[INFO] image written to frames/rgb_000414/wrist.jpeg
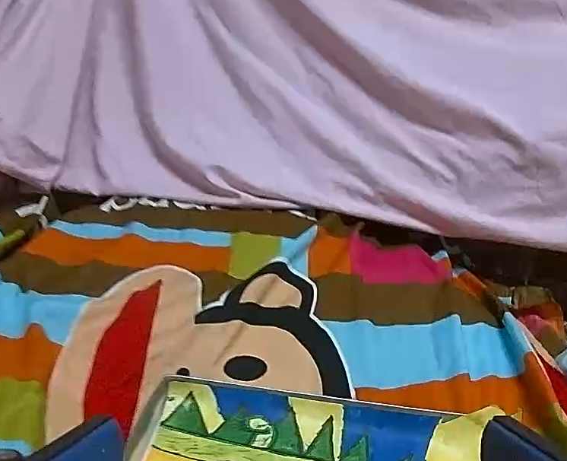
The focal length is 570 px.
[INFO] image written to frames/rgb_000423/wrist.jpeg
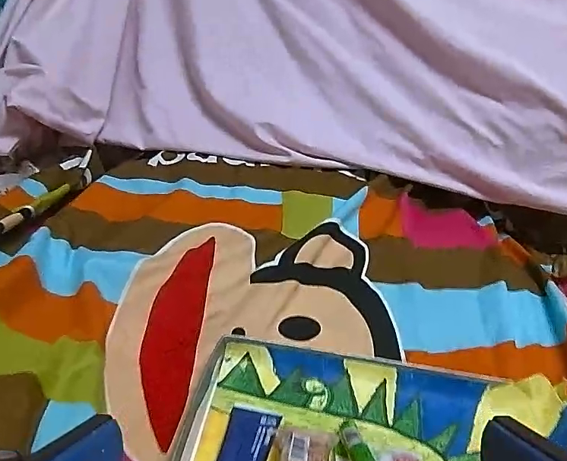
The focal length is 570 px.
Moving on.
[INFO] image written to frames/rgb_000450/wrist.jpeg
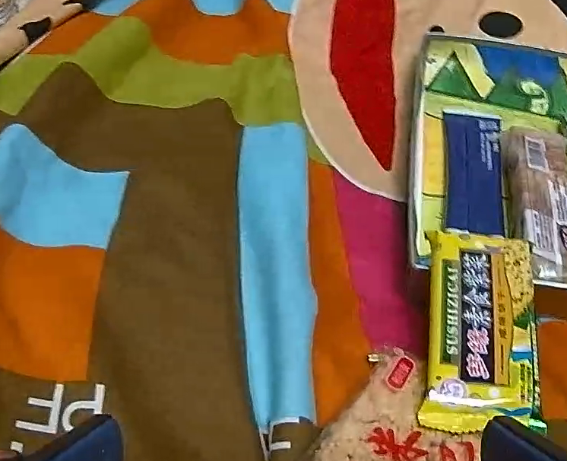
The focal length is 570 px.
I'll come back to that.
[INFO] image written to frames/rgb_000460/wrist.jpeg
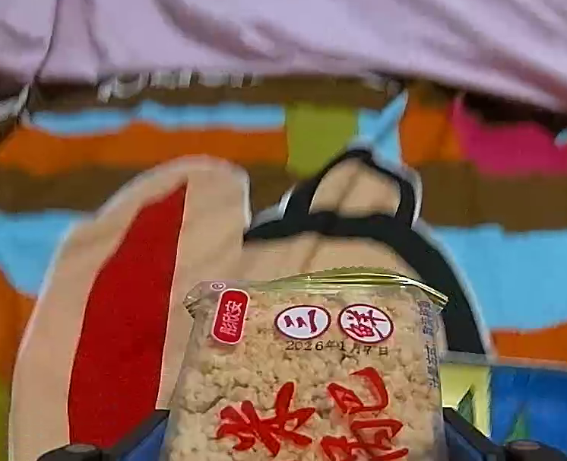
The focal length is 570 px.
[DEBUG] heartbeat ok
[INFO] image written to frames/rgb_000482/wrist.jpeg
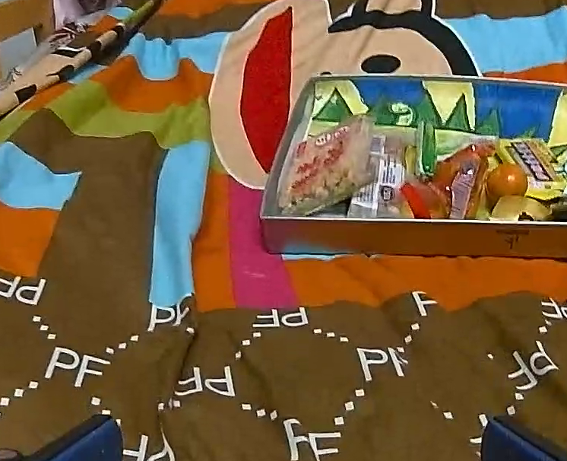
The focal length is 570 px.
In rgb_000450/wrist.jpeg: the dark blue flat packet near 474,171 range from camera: 0.368 meters
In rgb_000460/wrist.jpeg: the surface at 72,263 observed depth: 0.359 meters
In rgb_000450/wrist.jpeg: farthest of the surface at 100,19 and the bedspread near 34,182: the surface at 100,19
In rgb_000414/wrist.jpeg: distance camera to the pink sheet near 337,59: 0.840 meters
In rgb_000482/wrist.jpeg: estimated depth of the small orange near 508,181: 0.420 meters
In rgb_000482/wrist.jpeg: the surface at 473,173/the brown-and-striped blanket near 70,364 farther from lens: the surface at 473,173
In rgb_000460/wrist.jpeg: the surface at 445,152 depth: 0.472 meters
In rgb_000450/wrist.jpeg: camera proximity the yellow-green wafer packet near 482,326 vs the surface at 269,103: the yellow-green wafer packet near 482,326
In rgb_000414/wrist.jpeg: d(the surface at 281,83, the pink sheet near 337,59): 0.094 meters
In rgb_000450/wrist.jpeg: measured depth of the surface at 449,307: 0.251 meters
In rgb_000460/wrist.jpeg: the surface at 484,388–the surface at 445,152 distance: 0.224 meters
